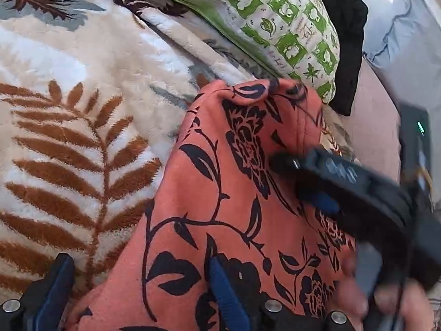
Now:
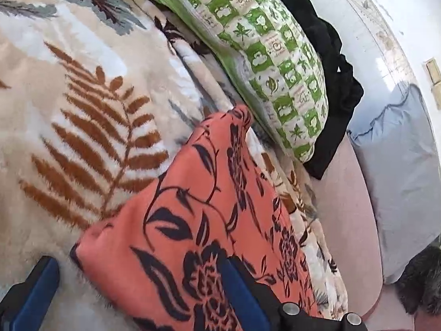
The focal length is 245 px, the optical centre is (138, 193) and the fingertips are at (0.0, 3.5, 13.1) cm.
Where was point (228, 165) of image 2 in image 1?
[232, 154]
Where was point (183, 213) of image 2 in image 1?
[184, 252]
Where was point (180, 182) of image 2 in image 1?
[174, 210]
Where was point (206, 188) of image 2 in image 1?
[209, 202]
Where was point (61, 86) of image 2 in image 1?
[9, 129]
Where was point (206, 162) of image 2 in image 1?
[202, 165]
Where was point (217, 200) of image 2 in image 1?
[226, 211]
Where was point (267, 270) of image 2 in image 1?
[309, 253]
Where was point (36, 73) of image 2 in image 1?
out of view
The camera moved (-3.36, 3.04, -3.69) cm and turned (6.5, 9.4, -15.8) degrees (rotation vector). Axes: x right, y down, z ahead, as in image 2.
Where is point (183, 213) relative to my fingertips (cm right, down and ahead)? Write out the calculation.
Match in image 1: (184, 252)
Lens distortion: small
Corrected for the turn = (184, 252) rotated by (-6.5, -9.4, 15.8) degrees = (123, 286)
Shift in y = 286 − 213 = 73 px
Pixels from centre = 286 − 193 = 93 px
Depth = (focal length × move down − pixels from centre × move ahead) / shift = (245 × 3.04 − 93 × (-3.69)) / 73 = (744.8 − (-343.17)) / 73 = 1087.97 / 73 = 14.9 cm
Right of the camera = (x − centre x) × depth / focal length = (183 − 138) × 14.9 / 245 = 2.7 cm
Down from the camera = (y − centre y) × depth / focal length = (213 − 193) × 14.9 / 245 = 1.2 cm
From the fingertips = (right, down, depth) − fingertips = (2.7, 1.2, 14.9) − (0.0, 3.5, 13.1) = (2.7, -2.3, 1.8) cm
Is that point where the fingertips would close? no
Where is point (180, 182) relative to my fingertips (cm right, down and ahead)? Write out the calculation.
Match in image 1: (174, 210)
Lens distortion: small
Corrected for the turn = (174, 210) rotated by (-6.5, -9.4, 15.8) degrees = (124, 241)
Shift in y = 241 − 182 = 59 px
Pixels from centre = 241 − 193 = 48 px
Depth = (focal length × move down − pixels from centre × move ahead) / shift = (245 × 3.04 − 48 × (-3.69)) / 59 = (744.8 − (-177.12)) / 59 = 921.92 / 59 = 15.6 cm
Right of the camera = (x − centre x) × depth / focal length = (180 − 138) × 15.6 / 245 = 2.7 cm
Down from the camera = (y − centre y) × depth / focal length = (182 − 193) × 15.6 / 245 = -0.7 cm
From the fingertips = (right, down, depth) − fingertips = (2.7, -0.7, 15.6) − (0.0, 3.5, 13.1) = (2.7, -4.2, 2.5) cm
Is that point where the fingertips would close? no
